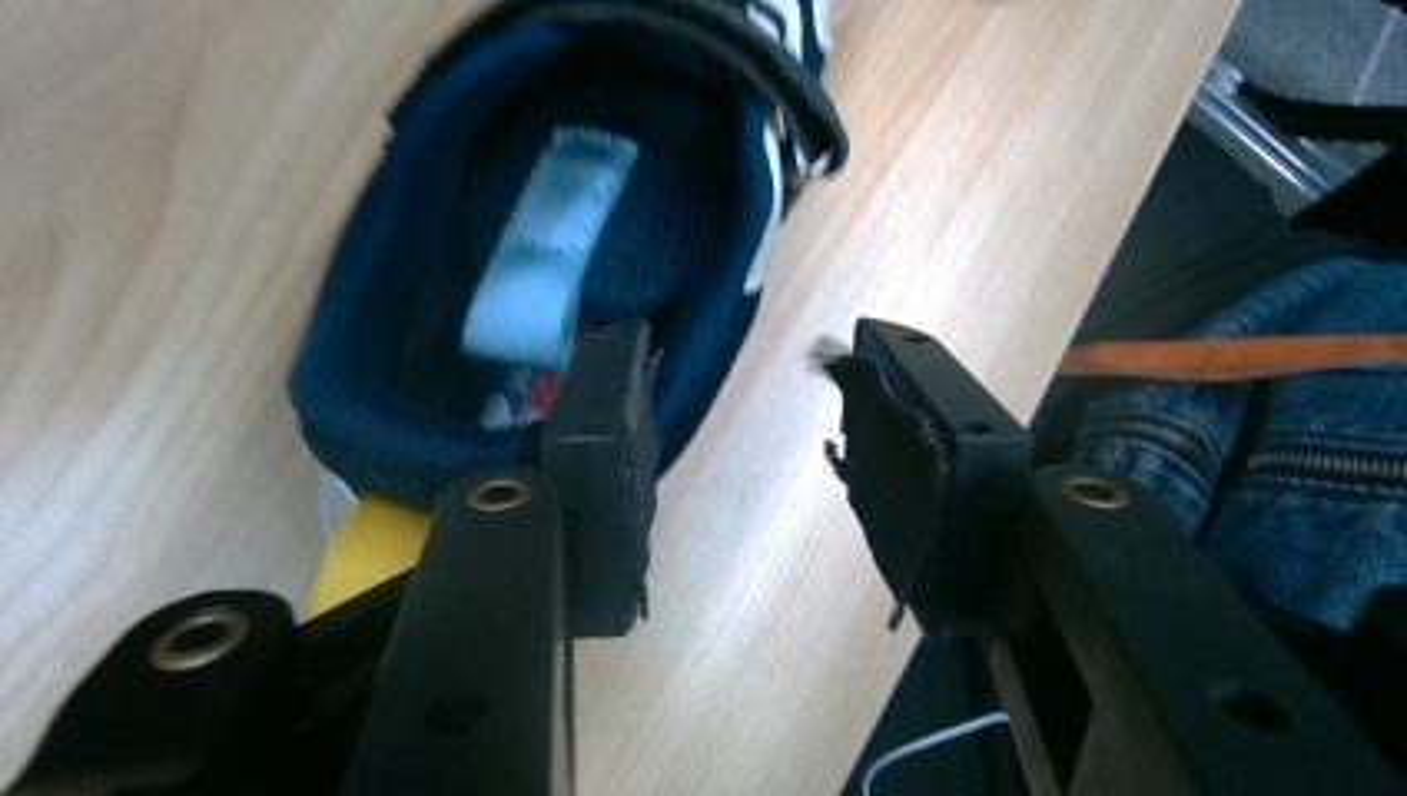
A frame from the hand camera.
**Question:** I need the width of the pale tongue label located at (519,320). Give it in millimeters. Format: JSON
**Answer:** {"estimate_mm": 18}

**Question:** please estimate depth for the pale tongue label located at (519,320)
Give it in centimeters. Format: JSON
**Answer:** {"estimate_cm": 13.8}

